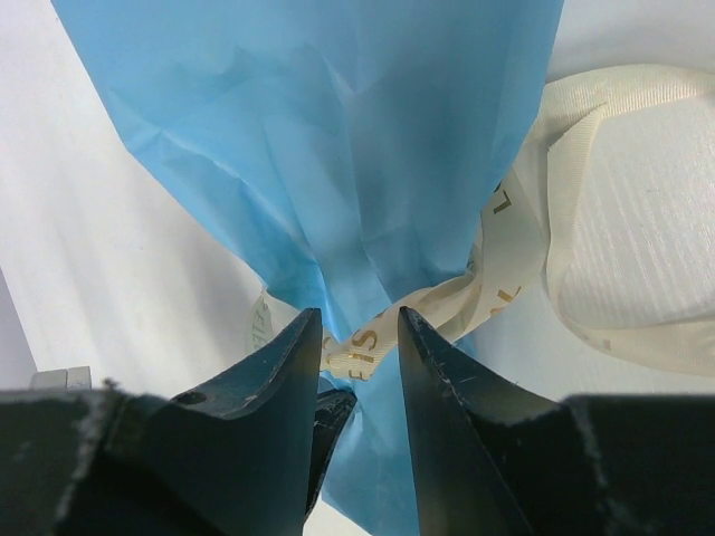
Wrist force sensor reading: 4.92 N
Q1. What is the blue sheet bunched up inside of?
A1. A loop of cream ribbon

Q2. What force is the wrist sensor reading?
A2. The wrist force sensor reads 4.92 N.

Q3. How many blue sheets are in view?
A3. One

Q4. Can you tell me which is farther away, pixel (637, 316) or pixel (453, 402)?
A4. Pixel (637, 316), by depth.

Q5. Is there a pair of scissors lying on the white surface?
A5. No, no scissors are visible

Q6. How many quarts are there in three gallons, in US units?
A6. 12 quarts

